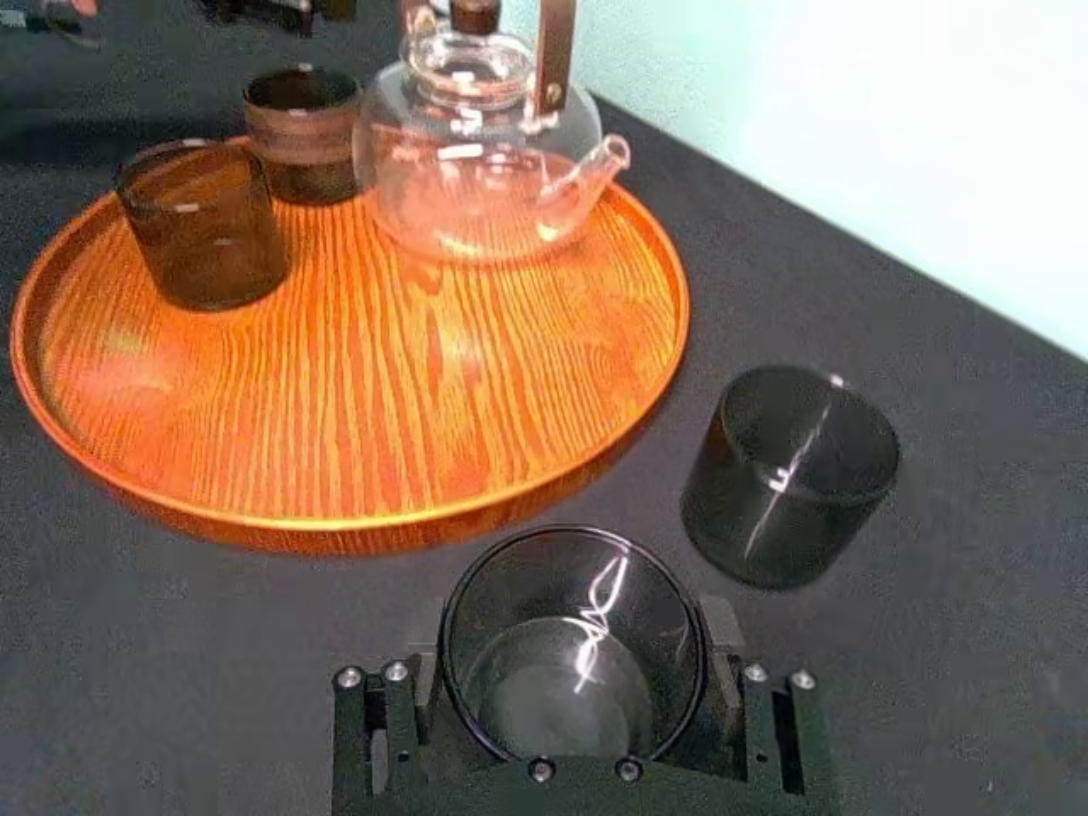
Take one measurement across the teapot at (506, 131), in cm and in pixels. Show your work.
True span ≈ 13.3 cm
Edges: (354, 131), (600, 131)
Span in the image = 600 - 354 = 246 px
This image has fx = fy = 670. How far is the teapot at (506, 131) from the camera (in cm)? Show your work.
Depth = focal length × true span / span in the image = 670 × 13.3 / 246 = 36.2 cm
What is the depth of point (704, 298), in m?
0.379
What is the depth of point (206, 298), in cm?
32.8
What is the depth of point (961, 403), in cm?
33.3
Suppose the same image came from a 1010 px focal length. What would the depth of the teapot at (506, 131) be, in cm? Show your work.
Depth = focal length × true span / span in the image = 1010 × 13.3 / 246 = 54.6 cm
